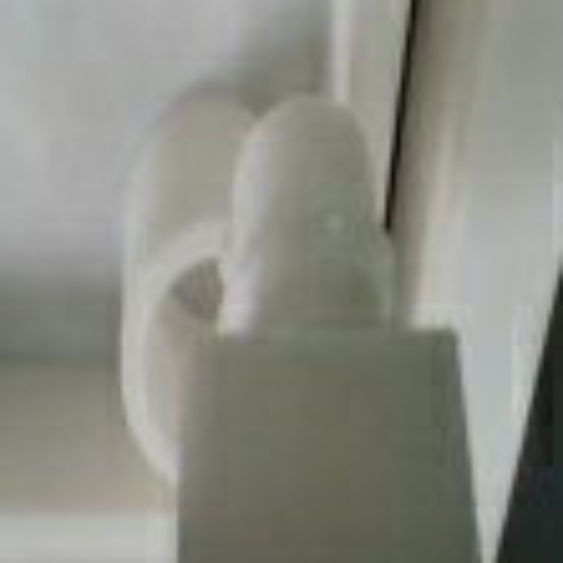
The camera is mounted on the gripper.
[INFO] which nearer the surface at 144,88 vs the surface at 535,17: surface at 535,17
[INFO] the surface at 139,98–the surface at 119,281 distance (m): 0.022
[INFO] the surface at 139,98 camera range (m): 0.145
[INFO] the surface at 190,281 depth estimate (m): 0.152
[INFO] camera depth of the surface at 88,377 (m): 0.161
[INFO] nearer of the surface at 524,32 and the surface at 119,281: surface at 524,32
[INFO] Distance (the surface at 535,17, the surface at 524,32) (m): 0.002
